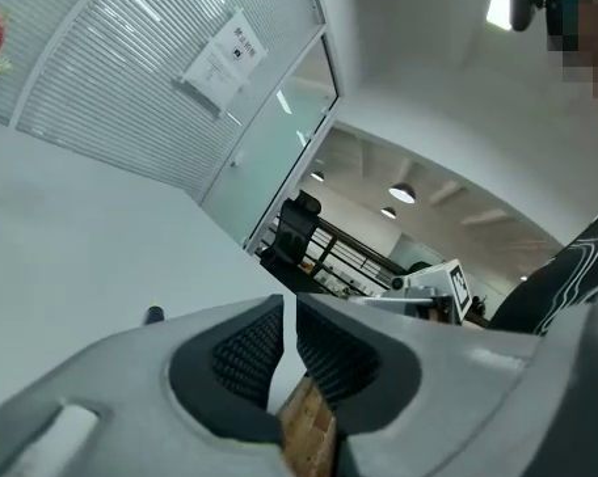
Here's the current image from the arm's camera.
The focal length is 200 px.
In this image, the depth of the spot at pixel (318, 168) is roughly 5334 millimetres.
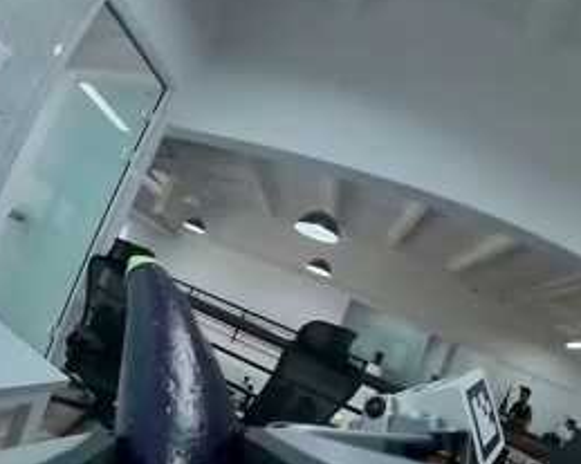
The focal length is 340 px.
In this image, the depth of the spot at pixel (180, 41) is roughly 2365 millimetres.
